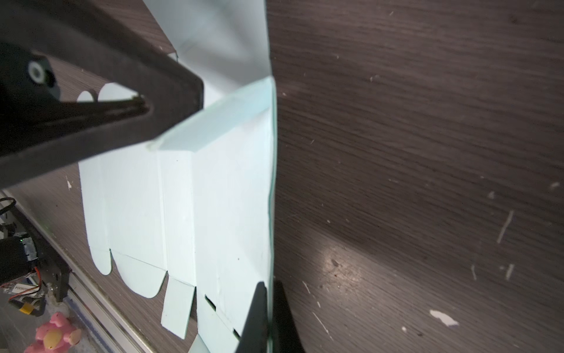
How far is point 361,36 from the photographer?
0.373 feet

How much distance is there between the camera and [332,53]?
0.12 meters

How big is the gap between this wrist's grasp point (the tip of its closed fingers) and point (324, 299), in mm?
68

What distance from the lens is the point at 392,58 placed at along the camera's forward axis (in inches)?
4.29

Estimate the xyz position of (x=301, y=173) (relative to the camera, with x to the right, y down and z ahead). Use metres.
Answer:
(0.022, -0.003, 0.137)

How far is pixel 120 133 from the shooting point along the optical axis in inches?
2.50

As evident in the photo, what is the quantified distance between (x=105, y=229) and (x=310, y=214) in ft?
0.82

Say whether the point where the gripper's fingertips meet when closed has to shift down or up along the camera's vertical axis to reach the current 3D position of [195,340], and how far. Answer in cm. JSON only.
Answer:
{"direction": "down", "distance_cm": 9.8}

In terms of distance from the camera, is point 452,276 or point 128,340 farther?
point 128,340

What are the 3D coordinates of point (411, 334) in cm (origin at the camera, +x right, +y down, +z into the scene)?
(8.7, 8.8, 12.0)

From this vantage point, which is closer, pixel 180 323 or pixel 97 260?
pixel 180 323

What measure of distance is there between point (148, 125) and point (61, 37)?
0.03 m

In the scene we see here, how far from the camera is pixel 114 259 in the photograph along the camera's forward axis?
0.24 m

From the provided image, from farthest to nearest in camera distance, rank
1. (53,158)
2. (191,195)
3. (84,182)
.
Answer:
(84,182), (191,195), (53,158)

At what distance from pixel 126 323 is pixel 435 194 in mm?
345

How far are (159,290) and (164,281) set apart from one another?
0.02 m

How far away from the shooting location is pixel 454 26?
0.10 meters

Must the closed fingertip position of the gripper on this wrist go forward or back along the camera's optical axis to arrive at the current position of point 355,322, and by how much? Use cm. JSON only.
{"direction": "forward", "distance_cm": 3.8}

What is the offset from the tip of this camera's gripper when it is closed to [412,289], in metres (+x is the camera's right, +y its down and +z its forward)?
(0.087, 0.012, 0.023)

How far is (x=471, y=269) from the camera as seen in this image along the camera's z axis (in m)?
0.10

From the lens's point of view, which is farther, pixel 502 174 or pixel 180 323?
pixel 180 323

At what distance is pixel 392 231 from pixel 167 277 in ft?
0.68

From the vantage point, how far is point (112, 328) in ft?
0.86

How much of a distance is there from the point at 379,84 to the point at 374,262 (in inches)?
3.96

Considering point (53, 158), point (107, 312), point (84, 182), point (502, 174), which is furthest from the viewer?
point (107, 312)

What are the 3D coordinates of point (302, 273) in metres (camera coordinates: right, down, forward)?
(0.024, 0.065, 0.145)

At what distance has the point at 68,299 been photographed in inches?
11.87
